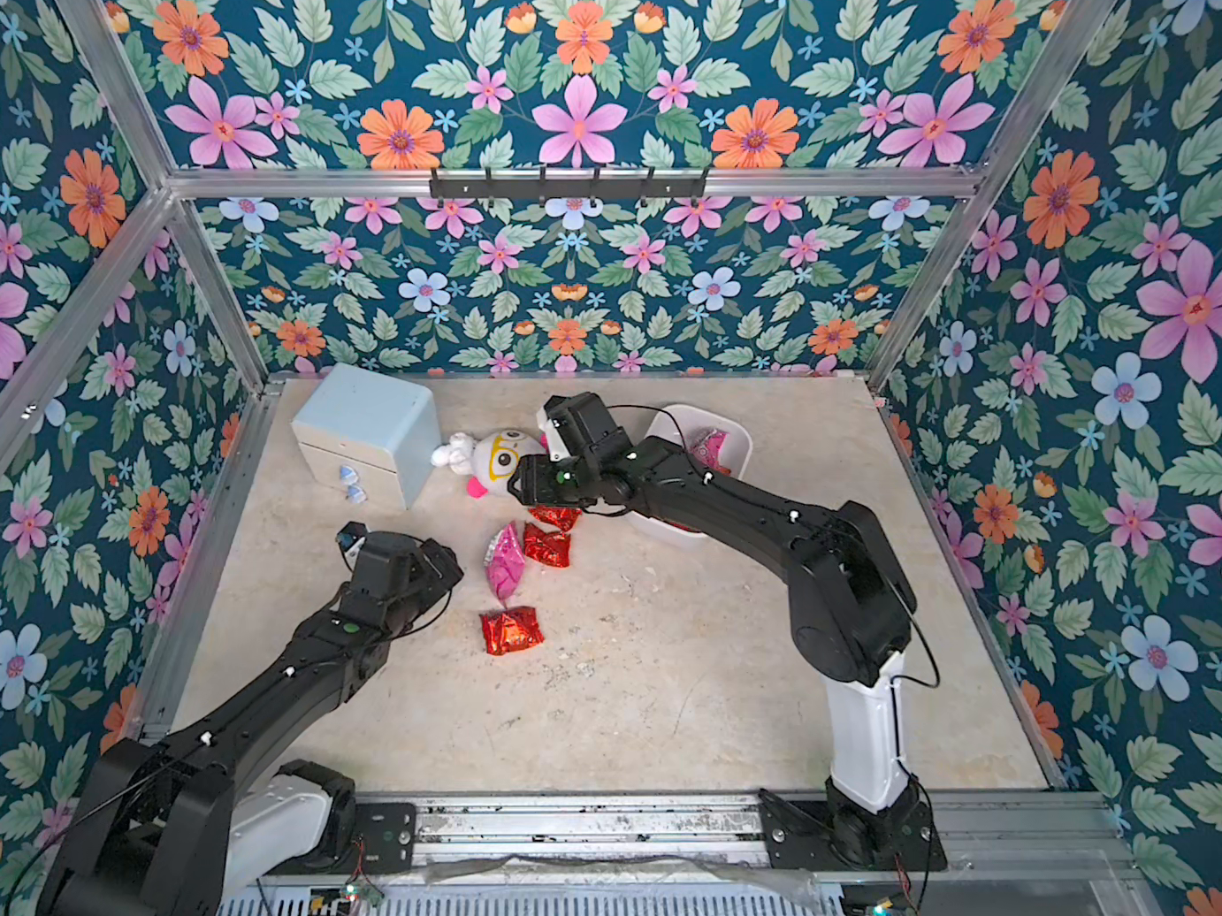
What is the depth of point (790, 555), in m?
0.547
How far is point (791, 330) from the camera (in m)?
1.182
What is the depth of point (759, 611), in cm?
93.3
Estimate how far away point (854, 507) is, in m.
0.556
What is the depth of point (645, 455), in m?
0.694
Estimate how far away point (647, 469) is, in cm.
67.5
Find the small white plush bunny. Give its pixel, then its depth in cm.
(455, 452), 105.7 cm
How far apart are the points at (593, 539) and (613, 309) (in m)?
0.416
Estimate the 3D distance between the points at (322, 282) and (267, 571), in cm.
48.5
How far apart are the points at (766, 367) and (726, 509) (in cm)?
74.1
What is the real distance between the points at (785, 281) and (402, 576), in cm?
81.9
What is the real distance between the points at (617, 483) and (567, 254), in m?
0.515
